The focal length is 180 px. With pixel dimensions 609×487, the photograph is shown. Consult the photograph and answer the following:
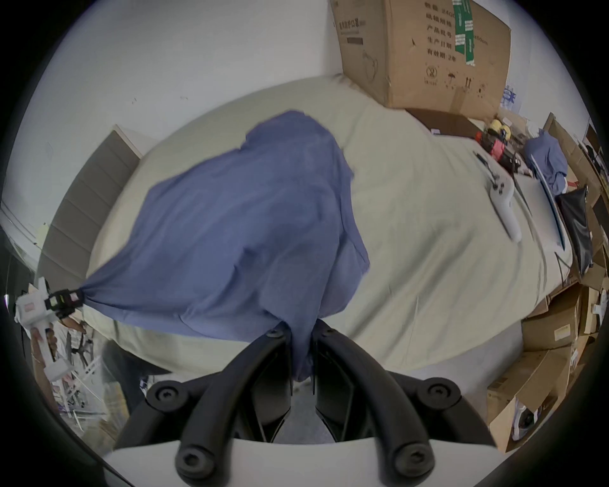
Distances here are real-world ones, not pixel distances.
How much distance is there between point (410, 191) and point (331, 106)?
1.233ft

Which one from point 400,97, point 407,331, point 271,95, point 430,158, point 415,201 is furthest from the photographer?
point 271,95

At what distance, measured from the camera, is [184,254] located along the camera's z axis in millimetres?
283

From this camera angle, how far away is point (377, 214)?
0.26m

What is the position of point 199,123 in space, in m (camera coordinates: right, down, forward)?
(-0.467, -0.536, 0.594)

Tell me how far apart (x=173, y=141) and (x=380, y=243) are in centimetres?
89.0

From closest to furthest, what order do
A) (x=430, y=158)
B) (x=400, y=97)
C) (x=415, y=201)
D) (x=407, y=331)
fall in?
(x=407, y=331)
(x=415, y=201)
(x=430, y=158)
(x=400, y=97)

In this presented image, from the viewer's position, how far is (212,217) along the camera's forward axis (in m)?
0.30

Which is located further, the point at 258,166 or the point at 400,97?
the point at 400,97

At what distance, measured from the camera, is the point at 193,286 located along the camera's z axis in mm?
254

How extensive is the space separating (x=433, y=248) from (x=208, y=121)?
853 millimetres

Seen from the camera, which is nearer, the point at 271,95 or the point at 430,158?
the point at 430,158

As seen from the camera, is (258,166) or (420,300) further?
(258,166)

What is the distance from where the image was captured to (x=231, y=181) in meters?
0.32

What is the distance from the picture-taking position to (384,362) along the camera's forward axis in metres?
0.18

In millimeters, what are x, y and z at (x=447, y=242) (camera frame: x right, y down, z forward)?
(222, -3, 224)

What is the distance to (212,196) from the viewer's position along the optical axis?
315mm

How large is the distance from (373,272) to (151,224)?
1.550ft

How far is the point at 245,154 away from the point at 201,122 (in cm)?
53.2

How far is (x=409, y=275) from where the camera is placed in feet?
0.71

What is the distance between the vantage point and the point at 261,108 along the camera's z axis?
508 millimetres

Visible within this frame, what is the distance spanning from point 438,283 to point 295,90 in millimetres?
794

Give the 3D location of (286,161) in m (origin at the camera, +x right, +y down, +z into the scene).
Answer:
(-0.035, -0.156, 0.319)
